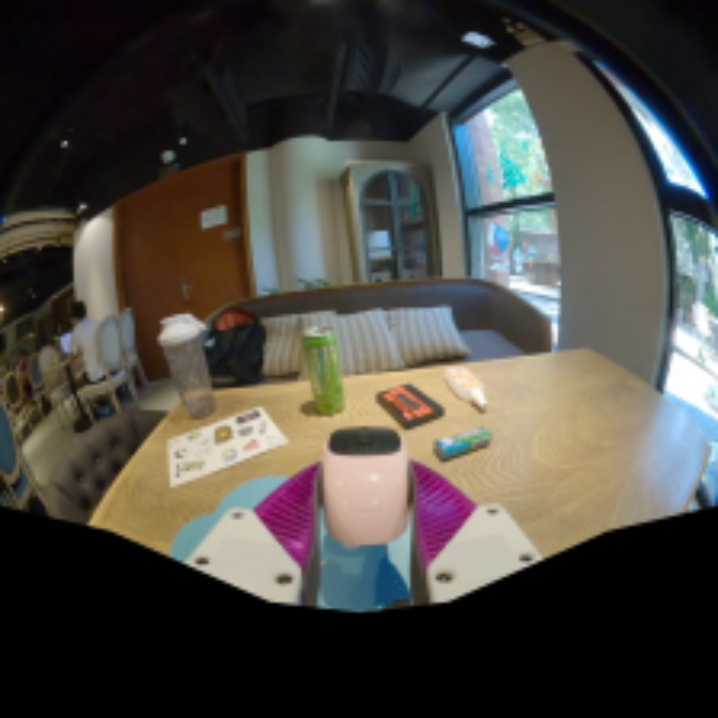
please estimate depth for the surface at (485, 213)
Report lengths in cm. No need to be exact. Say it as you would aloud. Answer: one hundred eighty-eight centimetres
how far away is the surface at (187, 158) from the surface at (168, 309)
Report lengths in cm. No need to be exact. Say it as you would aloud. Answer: one hundred eighty-two centimetres
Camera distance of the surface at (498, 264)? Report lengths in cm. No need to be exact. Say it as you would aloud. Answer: one hundred ninety-eight centimetres
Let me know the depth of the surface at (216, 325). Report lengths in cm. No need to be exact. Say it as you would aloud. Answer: one hundred forty-nine centimetres
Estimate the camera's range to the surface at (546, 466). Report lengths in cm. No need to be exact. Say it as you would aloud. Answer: thirty centimetres
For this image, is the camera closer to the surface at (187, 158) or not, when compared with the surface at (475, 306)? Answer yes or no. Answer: no
